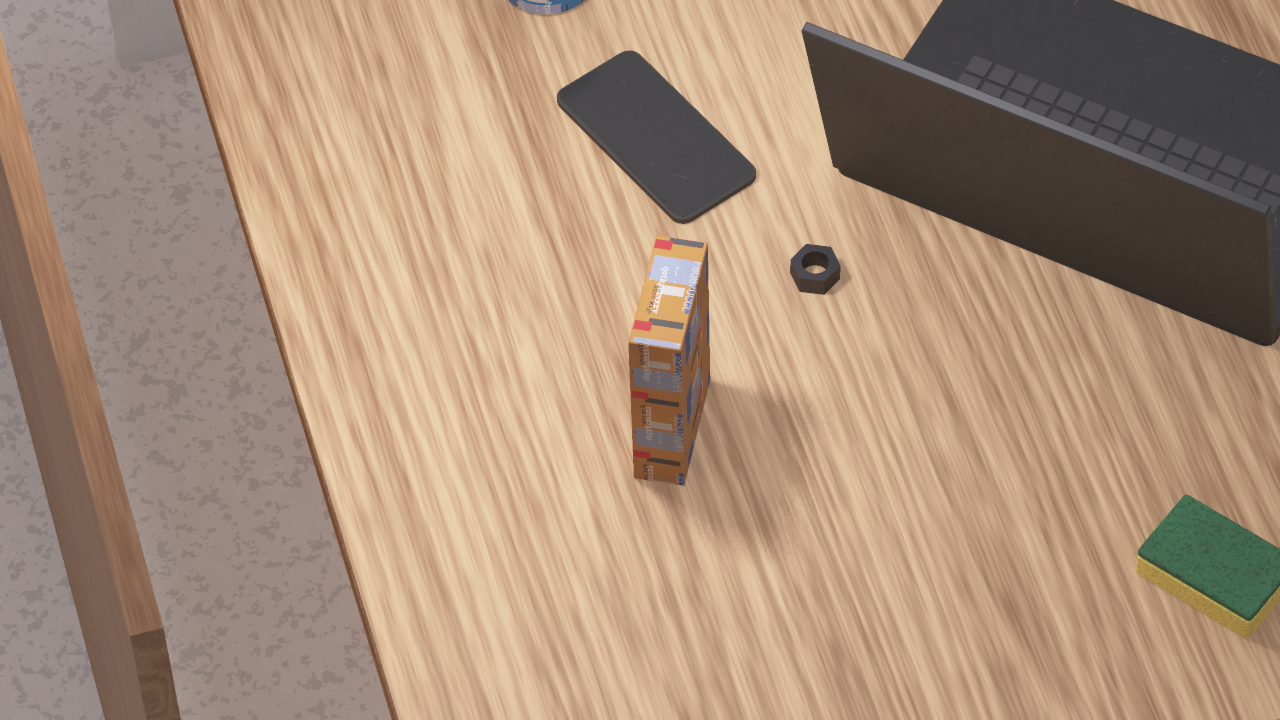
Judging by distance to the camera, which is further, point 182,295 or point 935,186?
point 182,295

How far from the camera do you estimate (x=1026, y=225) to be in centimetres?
341.8

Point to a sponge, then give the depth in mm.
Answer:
[1213,565], 3256 mm

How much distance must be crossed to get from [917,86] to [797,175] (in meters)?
0.236

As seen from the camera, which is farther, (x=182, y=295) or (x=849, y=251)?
(x=182, y=295)

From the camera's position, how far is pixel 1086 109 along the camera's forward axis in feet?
11.551

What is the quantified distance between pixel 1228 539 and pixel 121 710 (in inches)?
31.20

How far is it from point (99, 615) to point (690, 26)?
0.669 meters

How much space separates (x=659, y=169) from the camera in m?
3.502

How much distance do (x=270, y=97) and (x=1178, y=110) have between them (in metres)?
0.685

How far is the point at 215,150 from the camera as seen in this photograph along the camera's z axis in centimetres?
435.3

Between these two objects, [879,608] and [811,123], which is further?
[811,123]

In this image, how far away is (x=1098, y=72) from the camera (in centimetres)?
354.3

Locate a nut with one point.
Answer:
[815,259]

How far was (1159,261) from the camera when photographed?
335.6 centimetres

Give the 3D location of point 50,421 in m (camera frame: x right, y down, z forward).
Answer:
(-0.419, 0.044, 3.340)

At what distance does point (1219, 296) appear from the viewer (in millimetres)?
3360

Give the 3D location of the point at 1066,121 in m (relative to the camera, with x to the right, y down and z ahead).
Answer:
(0.319, -0.178, 3.514)

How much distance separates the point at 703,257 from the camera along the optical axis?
10.684 feet
